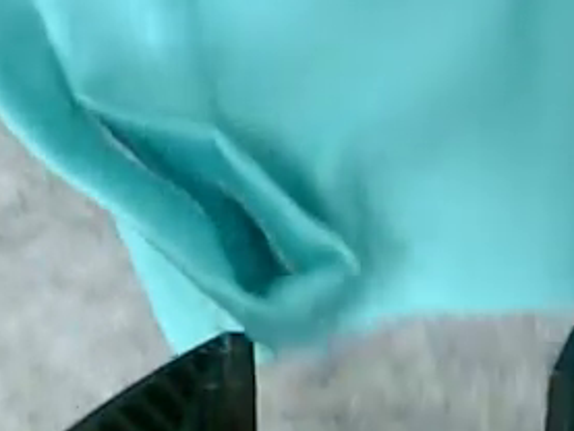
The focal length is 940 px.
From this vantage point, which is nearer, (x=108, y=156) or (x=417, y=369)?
(x=108, y=156)

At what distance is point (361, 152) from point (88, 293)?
4.8cm

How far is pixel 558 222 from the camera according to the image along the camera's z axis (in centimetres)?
13.7

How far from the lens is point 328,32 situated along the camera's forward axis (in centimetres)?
12.5

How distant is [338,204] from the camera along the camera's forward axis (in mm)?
135

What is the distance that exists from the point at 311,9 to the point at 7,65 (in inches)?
1.63

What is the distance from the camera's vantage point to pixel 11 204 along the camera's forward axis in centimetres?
13.8

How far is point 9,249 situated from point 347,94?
0.056 metres

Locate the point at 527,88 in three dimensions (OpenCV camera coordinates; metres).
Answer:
(0.033, -0.017, 0.128)

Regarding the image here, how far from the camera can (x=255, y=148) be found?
0.132 meters

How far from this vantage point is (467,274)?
142 mm

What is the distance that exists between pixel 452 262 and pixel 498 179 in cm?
1.5

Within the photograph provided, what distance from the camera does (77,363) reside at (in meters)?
0.152

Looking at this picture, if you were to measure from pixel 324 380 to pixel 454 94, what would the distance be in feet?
0.176

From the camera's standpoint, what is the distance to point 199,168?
0.437 ft

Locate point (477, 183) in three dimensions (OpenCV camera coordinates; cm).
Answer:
(2.7, -0.5, 13.4)

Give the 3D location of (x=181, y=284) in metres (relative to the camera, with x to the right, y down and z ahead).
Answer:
(-0.016, 0.011, 0.143)

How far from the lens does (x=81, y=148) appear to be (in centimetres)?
13.0

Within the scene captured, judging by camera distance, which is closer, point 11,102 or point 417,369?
point 11,102
